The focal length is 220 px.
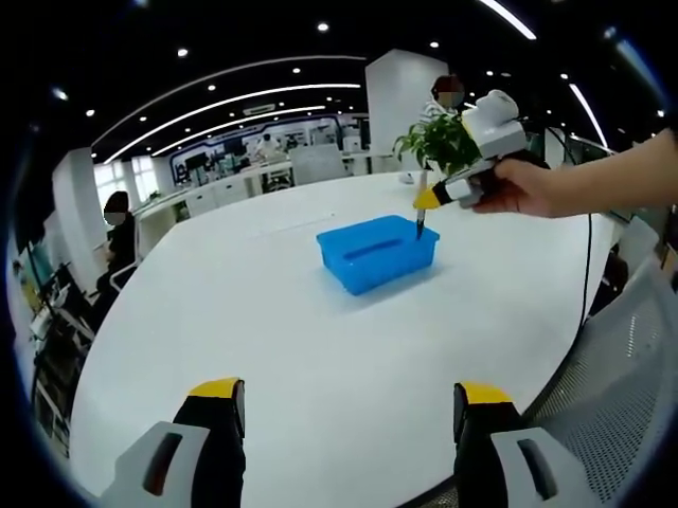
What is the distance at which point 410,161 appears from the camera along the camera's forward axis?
229.9 centimetres

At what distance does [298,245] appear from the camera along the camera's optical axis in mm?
461

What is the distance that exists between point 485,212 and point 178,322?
0.495m

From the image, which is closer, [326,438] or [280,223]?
[326,438]

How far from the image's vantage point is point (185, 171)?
11.866 feet

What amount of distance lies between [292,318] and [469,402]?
24.2 centimetres

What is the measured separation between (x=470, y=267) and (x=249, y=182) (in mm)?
2862

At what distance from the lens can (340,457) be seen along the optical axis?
0.137 m

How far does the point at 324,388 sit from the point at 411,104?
9.856ft

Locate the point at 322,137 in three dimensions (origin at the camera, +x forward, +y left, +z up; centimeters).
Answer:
(294.6, 43.8, 208.6)

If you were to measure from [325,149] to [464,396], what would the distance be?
1861 mm

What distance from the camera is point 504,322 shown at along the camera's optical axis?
23.5 centimetres

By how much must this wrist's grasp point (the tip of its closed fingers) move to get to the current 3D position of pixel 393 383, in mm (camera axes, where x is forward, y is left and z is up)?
(79, -37, -48)

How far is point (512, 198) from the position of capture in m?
0.211

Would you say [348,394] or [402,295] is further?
[402,295]

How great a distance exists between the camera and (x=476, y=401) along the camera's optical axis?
0.076 meters

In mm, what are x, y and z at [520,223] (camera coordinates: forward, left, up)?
(500, -491, 143)

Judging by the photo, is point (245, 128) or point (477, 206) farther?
point (245, 128)

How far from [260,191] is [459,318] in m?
4.487

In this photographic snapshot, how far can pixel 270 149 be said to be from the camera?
13.563 feet

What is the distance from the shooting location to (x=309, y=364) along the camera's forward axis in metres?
0.221

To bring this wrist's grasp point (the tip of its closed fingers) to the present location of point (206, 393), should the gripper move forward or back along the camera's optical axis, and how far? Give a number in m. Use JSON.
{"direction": "back", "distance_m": 0.041}

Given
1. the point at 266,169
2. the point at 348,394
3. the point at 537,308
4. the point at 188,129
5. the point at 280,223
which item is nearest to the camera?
the point at 348,394

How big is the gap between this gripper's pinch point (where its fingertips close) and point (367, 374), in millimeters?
102

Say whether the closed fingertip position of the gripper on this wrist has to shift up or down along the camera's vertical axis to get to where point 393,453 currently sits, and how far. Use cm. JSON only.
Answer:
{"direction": "down", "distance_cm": 8.9}

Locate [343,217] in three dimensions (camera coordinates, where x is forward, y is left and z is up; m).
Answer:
(0.570, 0.019, 0.145)

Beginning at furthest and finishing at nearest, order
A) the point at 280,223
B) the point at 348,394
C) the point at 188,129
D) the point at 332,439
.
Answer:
the point at 188,129, the point at 280,223, the point at 348,394, the point at 332,439
